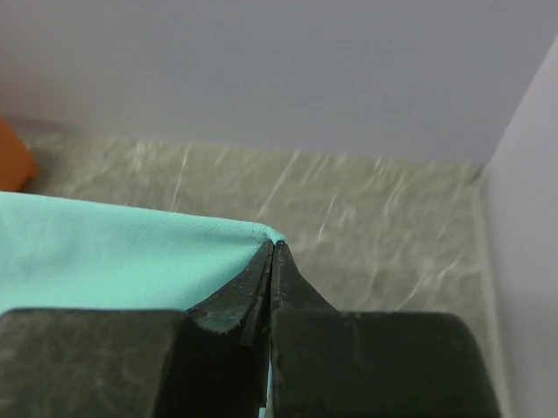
### The surface at (x=35, y=54) vs the surface at (x=238, y=45), which is nearer the lens? Use a full sentence.
The surface at (x=35, y=54) and the surface at (x=238, y=45) differ in depth, and the closer of them is the surface at (x=238, y=45).

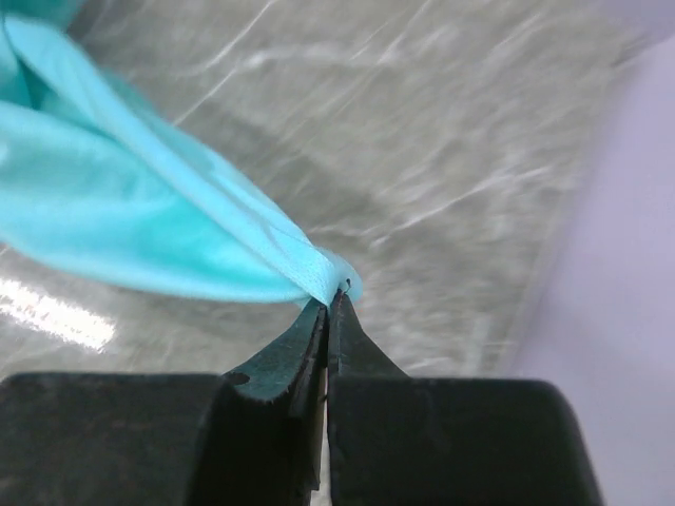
### The surface at (x=612, y=46) vs the surface at (x=637, y=443), which is nearer the lens? Use a full sentence.
The surface at (x=612, y=46) and the surface at (x=637, y=443) differ in depth, and the closer of them is the surface at (x=637, y=443).

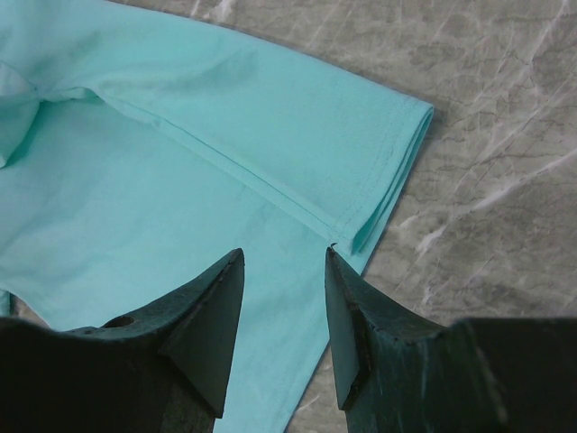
### The surface at (x=317, y=339) vs the surface at (x=369, y=96), which is nearer the lens? Use a full sentence.
The surface at (x=317, y=339) and the surface at (x=369, y=96) differ in depth, and the closer of them is the surface at (x=369, y=96).

